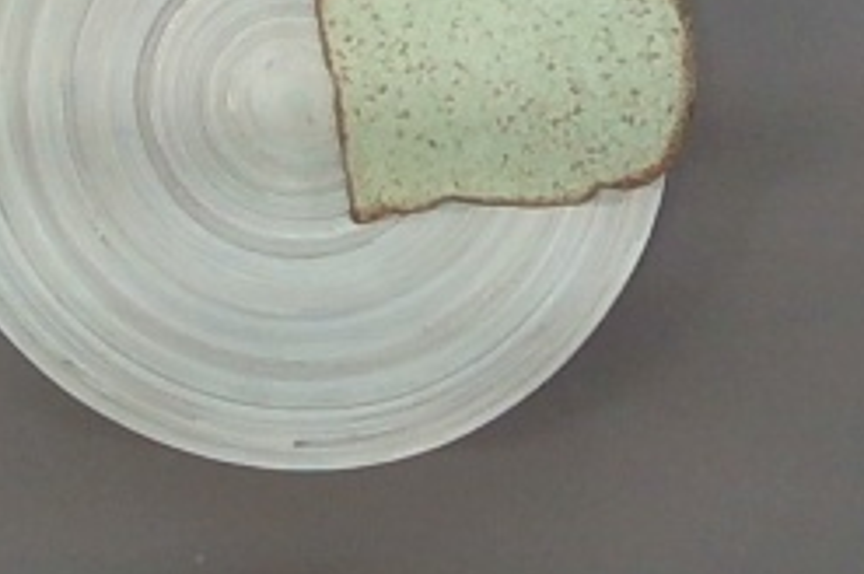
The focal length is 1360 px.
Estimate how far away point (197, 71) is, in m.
0.556
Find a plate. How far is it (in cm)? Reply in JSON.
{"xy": [124, 127], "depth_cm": 55.9}
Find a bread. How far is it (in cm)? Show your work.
Position in the image: (512, 64)
Edges: (335, 78), (691, 51)
Size in pixels = √((691 - 335)² + (78 - 51)²) = 357 px
Physical size ≈ 13.8 cm
Depth = focal length · physical size / size in pixels = 1360 · 13.8 / 357 = 52.6 cm
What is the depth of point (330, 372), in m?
0.572
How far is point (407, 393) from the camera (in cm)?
56.8
